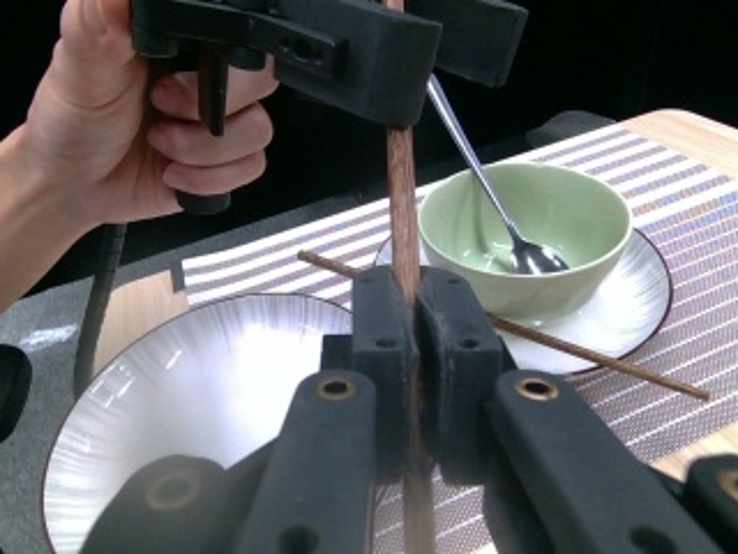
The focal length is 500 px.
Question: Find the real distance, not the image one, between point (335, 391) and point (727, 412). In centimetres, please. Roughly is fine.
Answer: about 27 centimetres

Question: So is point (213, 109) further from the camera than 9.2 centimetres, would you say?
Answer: yes

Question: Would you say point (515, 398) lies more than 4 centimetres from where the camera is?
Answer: yes

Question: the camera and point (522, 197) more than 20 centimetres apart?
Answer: yes

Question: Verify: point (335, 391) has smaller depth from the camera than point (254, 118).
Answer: yes

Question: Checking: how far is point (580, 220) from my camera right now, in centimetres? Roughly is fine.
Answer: about 32 centimetres

